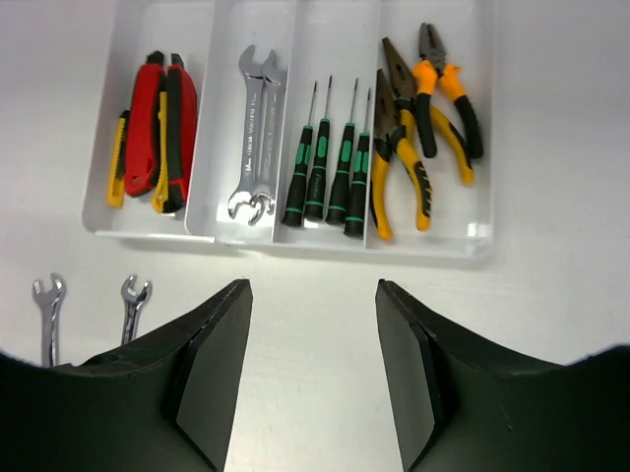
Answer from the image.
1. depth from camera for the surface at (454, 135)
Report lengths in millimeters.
346 mm
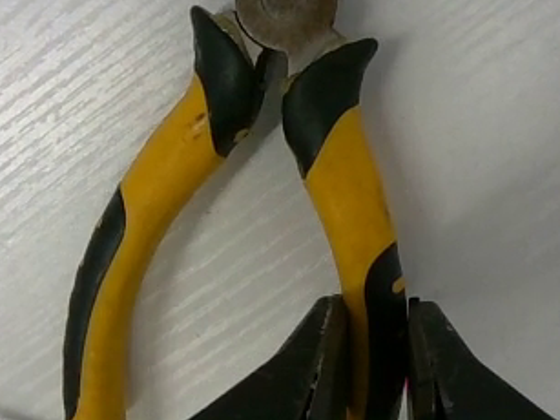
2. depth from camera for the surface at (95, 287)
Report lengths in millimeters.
141 mm
